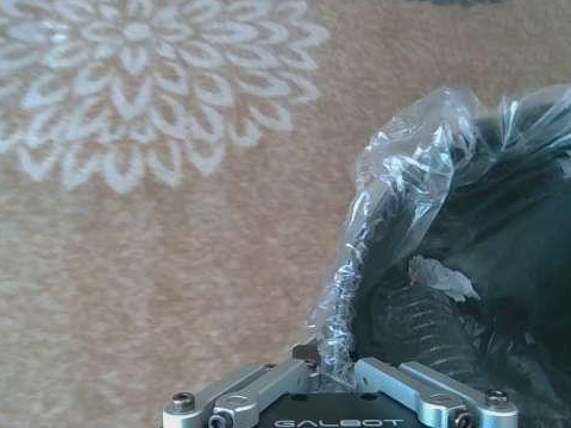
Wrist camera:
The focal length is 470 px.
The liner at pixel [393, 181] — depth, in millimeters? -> 188 millimeters
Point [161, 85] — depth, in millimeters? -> 537 millimeters
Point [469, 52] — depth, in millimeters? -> 603 millimeters
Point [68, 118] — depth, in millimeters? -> 505 millimeters
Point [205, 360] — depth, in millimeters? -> 394 millimeters
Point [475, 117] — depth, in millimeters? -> 190 millimeters
